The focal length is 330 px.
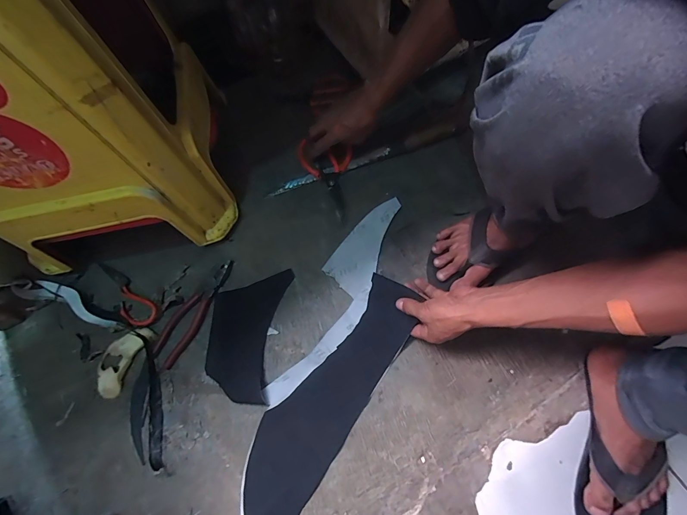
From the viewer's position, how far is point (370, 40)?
574mm

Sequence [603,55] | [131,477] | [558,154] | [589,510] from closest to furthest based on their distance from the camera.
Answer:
[603,55] < [558,154] < [589,510] < [131,477]

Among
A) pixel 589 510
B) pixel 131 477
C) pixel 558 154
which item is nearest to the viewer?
pixel 558 154

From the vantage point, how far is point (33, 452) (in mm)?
505

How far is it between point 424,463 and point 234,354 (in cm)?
33.3

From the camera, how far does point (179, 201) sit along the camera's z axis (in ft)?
1.645

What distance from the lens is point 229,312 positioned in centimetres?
54.8

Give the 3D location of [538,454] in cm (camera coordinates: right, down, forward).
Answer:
(28.2, 28.5, 48.1)

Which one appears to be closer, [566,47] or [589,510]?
[566,47]

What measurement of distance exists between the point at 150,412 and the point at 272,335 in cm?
21.6

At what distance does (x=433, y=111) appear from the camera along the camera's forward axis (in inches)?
25.82

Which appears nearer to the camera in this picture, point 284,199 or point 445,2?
point 445,2

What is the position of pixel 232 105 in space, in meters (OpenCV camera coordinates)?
(-0.226, -0.310, 0.681)

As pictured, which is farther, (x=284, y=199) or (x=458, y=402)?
(x=284, y=199)

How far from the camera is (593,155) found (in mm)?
205

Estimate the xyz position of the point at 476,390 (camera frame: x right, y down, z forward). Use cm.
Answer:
(20.8, 20.8, 52.3)

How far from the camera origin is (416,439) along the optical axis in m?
0.502

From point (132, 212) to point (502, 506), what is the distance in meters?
0.662

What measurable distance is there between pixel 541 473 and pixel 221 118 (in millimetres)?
812

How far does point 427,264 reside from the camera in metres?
0.577

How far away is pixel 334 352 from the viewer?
0.540 m

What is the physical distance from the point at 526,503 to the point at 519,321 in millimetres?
272

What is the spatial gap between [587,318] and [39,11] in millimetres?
592
